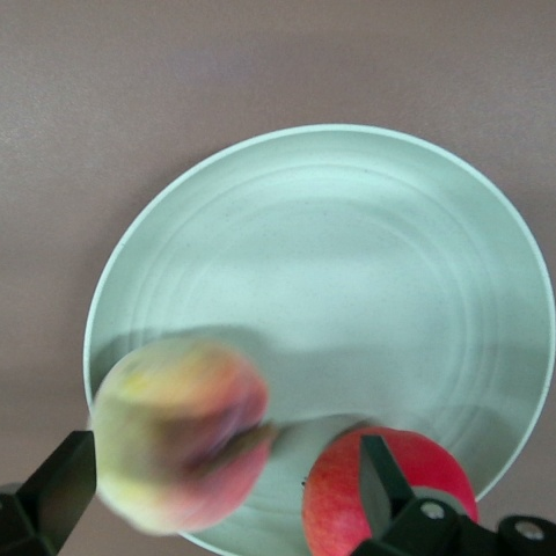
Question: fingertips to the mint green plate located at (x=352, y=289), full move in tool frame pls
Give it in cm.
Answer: right: 5.8 cm, up: 4.7 cm and forward: 7.2 cm

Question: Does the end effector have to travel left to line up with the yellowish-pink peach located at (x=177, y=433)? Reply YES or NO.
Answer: YES

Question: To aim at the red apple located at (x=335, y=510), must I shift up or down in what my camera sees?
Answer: down

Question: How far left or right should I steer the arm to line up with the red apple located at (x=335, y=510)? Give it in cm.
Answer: right: 4.4 cm

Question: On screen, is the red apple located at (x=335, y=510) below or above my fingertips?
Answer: below

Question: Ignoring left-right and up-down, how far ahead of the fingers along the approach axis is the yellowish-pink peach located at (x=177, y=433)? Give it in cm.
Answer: about 1.9 cm

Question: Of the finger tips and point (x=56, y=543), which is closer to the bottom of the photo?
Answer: point (x=56, y=543)

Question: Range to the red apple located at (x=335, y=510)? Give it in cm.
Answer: about 19.7 cm

